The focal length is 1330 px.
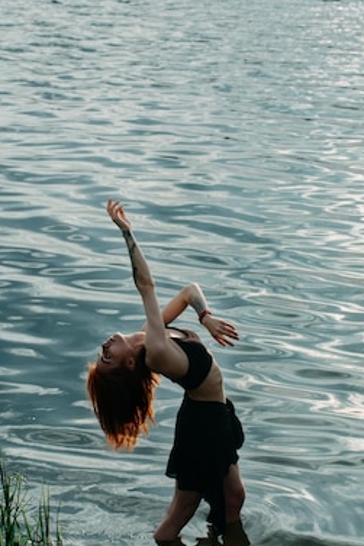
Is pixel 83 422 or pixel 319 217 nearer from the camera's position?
pixel 83 422

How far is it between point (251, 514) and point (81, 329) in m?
4.03

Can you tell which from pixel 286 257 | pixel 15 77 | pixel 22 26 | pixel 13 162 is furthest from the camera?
pixel 22 26

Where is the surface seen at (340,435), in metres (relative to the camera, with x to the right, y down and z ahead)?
(1.18, 1.21, 9.92)

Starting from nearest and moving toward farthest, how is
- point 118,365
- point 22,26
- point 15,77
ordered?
point 118,365, point 15,77, point 22,26

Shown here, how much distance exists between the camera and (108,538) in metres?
8.40

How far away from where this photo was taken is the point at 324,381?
10.9 m

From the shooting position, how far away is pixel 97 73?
2520 cm

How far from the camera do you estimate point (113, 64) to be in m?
26.0

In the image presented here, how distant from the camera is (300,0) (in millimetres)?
32883

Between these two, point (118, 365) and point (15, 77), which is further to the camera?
point (15, 77)

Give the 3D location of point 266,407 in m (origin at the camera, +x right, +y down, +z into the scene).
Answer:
(0.67, 1.07, 10.51)

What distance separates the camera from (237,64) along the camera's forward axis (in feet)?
84.1

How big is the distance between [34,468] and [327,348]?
10.8 ft

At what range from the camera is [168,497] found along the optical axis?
8974mm

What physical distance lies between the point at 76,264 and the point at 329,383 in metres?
4.15

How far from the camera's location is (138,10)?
31.7 meters

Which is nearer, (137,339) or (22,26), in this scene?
(137,339)

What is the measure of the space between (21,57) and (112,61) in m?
1.86

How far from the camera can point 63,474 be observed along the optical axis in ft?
30.7

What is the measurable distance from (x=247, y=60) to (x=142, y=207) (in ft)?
33.8

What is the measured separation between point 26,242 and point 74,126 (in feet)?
20.7

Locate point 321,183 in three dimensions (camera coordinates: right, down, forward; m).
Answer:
(1.81, -1.17, 17.30)
